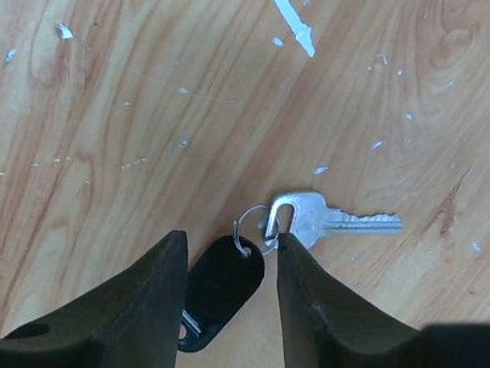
- A vertical partition drawn in the image halfway between the black tag at (223, 279) and the silver key at (315, 221) splits the picture in two. Which part holds the silver key at (315, 221): right or left?
- Right
- Would a gripper moving from the silver key at (315, 221) to the black tag at (223, 279) need to go rightward in the frame?
- No
